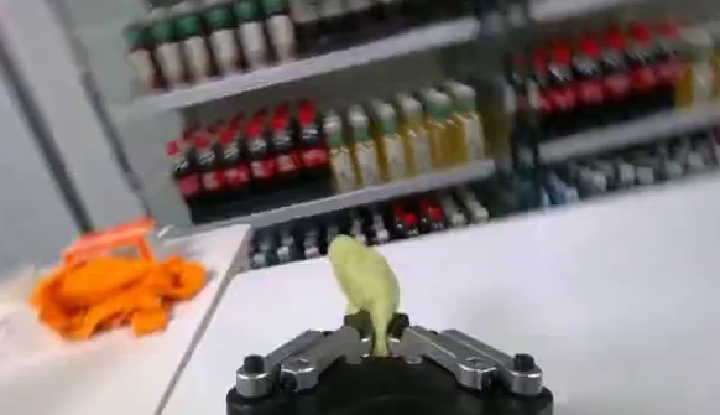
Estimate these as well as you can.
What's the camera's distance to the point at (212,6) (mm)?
999 millimetres
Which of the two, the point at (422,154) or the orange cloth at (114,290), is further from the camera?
The point at (422,154)
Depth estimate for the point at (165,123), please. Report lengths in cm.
141.7 centimetres
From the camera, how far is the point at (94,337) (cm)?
57.7 centimetres
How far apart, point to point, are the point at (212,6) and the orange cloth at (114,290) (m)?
0.725 metres
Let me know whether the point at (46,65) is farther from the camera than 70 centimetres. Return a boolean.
True
